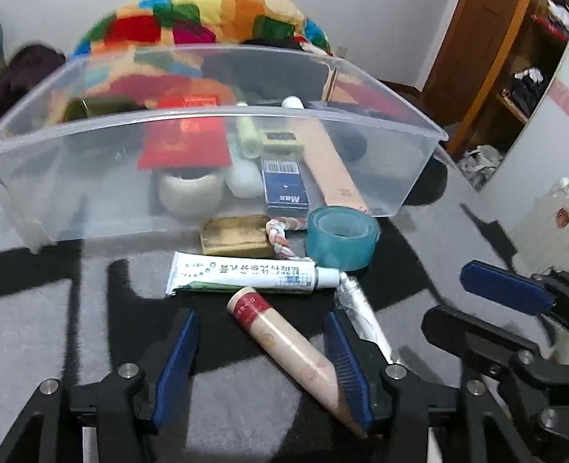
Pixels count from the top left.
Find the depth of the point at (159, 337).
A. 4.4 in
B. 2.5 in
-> A.
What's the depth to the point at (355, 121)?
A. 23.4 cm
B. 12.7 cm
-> B.
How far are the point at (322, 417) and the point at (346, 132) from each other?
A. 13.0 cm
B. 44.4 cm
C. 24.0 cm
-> A.
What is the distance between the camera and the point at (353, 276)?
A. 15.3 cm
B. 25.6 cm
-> A.
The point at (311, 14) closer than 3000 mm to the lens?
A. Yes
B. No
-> A.
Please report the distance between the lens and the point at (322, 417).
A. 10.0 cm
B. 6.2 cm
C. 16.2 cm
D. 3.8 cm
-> A.
